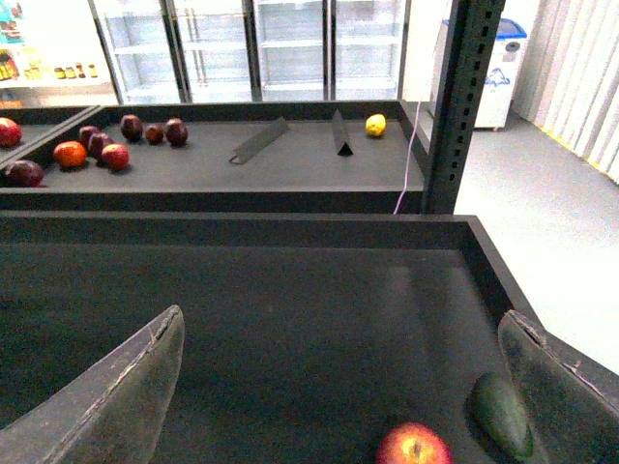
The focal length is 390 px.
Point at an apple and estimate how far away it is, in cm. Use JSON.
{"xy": [414, 447], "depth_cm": 40.9}
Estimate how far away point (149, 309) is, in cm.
66.2
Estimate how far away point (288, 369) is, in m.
0.55
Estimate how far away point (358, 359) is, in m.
0.56
